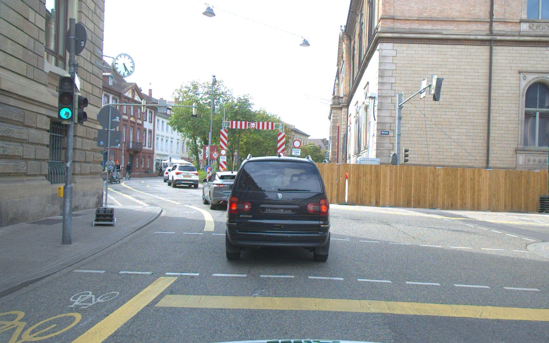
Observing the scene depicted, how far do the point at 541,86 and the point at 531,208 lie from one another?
9.26 meters

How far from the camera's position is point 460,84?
28078 millimetres

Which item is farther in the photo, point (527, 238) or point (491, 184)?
point (491, 184)

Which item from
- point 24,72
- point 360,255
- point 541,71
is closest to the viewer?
point 360,255

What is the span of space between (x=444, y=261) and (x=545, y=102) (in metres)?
24.5

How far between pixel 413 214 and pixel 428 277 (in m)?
11.7

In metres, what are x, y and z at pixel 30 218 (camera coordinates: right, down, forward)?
(-6.25, 1.20, 11.60)

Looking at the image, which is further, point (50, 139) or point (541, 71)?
point (541, 71)

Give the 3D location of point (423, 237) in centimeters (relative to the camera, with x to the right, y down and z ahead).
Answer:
(370, 169, 1184)

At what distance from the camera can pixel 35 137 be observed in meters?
11.9

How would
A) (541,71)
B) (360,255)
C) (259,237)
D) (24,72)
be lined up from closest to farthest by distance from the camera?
1. (259,237)
2. (360,255)
3. (24,72)
4. (541,71)

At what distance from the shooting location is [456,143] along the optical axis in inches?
1105

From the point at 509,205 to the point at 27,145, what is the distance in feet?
69.4

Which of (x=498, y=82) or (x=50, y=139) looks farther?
(x=498, y=82)

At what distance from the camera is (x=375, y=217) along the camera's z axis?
53.7 feet

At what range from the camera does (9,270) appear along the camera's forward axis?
6.59 meters

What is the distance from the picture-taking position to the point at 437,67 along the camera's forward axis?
92.3 feet

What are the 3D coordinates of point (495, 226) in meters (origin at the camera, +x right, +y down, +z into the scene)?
(7.22, 1.84, 15.39)

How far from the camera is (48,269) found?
6850mm

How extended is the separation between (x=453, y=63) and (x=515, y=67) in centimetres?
372

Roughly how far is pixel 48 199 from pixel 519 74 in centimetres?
2666

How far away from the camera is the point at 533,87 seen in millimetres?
28312

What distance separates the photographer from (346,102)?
186 ft
